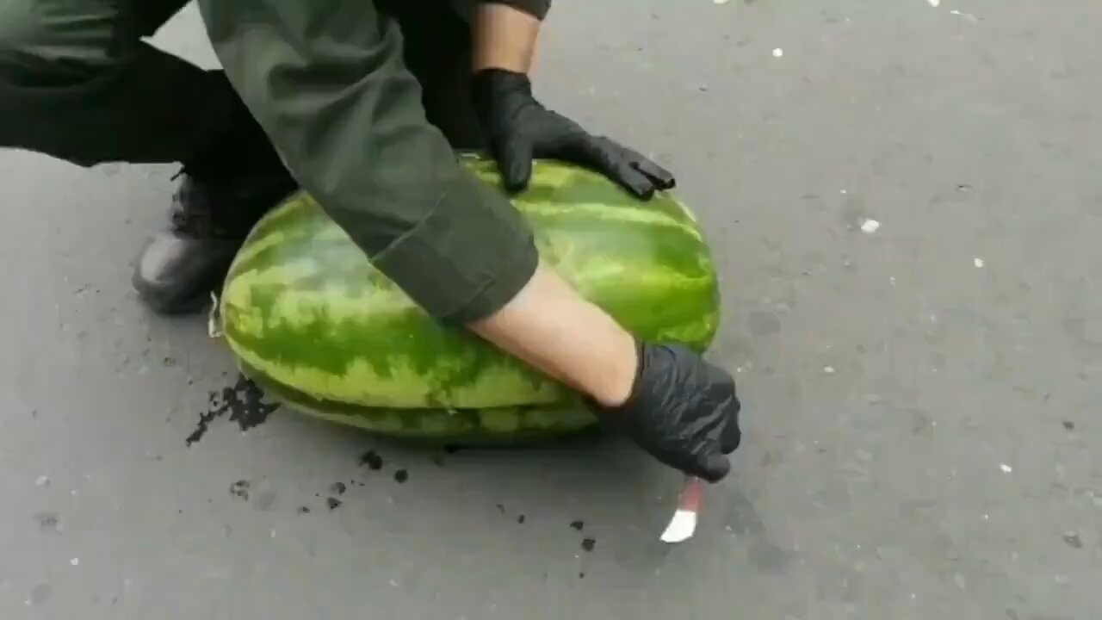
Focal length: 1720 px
What depth would a depth sensor at the camera report for the striped watermelon @ (434, 363)? Answer in meters. No need to be exact. Just the number.
1.5

Estimate the actual length of the striped watermelon @ (434, 363). Answer in meters. No need to be exact. Just the number.
0.4

teleop here, will the striped watermelon @ (434, 363) fit between the pads at 0.35 m open? (yes/no)
Yes.

How far does the camera sit from the black boot? Answer in meters. No need to be exact. Just the number.
1.8

How far away from the viewer does the black glove @ (552, 137) sit? Answer in meters. No need to be exact. Just the number.
1.6

